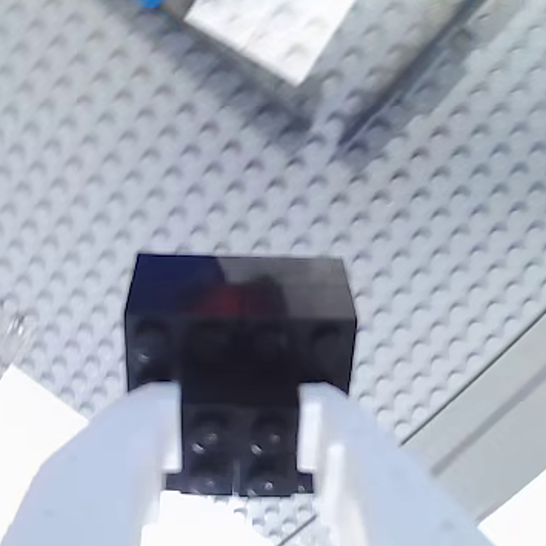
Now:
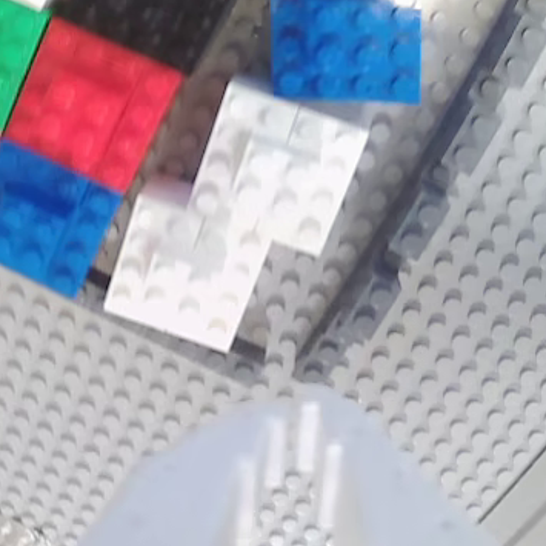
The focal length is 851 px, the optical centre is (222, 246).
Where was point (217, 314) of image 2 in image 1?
[301, 39]
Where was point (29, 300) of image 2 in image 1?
[85, 39]
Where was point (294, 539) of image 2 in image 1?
hidden
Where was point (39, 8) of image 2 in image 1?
out of view
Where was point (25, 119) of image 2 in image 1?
out of view
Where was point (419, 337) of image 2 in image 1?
[460, 146]
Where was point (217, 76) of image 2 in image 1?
out of view
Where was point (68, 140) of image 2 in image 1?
out of view
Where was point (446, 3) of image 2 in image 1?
out of view
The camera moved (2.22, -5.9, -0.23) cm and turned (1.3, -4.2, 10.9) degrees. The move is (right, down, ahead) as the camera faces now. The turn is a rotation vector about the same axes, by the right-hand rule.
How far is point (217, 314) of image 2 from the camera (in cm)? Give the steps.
Same point in image 1: (301, 39)
Lens distortion: too large to triangulate
Depth by eye ≈ 18.3 cm
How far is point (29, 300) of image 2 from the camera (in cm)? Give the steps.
Same point in image 1: (85, 39)
Lens distortion: too large to triangulate
Depth by eye ≈ 22.6 cm
